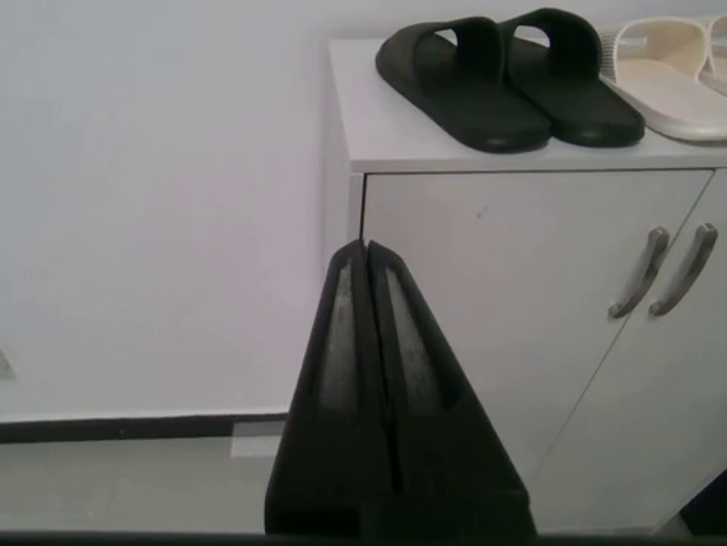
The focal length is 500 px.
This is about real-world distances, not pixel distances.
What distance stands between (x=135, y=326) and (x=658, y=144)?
0.783 meters

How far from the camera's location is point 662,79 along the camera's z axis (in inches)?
18.28

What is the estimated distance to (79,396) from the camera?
92.2cm

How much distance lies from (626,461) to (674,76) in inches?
20.19

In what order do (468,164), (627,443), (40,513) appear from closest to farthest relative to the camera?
(468,164) → (627,443) → (40,513)

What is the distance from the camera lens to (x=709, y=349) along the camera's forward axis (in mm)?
560

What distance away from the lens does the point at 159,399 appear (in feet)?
3.149

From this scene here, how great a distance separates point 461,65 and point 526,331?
25.6cm

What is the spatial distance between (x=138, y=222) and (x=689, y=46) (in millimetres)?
683

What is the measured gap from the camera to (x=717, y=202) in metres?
0.424

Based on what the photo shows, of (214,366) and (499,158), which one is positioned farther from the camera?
(214,366)

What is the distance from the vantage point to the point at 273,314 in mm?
847

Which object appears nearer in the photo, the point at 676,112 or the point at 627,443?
the point at 676,112

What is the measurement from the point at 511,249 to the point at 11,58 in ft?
1.963

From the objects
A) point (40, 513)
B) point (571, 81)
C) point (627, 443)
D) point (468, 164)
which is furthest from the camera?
point (40, 513)

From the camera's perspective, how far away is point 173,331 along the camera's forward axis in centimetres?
84.5

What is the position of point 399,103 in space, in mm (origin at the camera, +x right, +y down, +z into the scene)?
(29, -143, 419)

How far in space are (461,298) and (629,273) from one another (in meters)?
0.156

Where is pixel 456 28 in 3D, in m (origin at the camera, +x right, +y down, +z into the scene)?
(0.078, -0.207, 0.424)

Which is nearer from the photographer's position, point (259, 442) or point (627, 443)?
point (627, 443)

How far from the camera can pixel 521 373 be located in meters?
0.540

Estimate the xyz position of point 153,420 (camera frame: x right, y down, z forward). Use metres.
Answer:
(-0.438, 0.307, 0.982)

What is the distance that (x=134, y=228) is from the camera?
702mm
